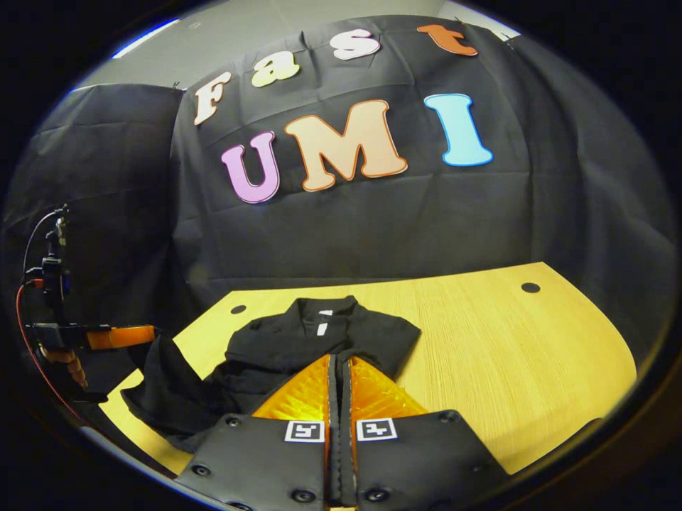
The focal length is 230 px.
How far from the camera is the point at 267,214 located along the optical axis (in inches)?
35.35

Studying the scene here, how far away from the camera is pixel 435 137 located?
2.011 feet

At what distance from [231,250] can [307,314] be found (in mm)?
631

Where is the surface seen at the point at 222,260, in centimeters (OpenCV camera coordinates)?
(-58.3, 1.3, 104.8)

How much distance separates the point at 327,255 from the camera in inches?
34.35

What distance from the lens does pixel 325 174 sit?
77.6cm

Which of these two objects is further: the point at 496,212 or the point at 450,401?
the point at 496,212

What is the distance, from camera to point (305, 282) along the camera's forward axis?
94.2 centimetres

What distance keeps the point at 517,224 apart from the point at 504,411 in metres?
0.65

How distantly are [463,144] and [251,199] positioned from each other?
32.45 inches

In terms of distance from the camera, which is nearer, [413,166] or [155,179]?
[413,166]

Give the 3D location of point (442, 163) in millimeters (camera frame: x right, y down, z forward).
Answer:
(316, -335, 637)

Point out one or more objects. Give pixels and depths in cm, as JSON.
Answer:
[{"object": "garment", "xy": [308, 341], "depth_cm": 45.4}, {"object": "table", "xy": [508, 341], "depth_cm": 33.2}]

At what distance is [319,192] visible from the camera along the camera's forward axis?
2.639ft

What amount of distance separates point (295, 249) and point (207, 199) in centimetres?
54.8

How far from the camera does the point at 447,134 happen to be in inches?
23.45

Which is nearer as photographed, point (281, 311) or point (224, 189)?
point (281, 311)

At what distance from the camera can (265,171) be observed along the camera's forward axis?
33.02 inches
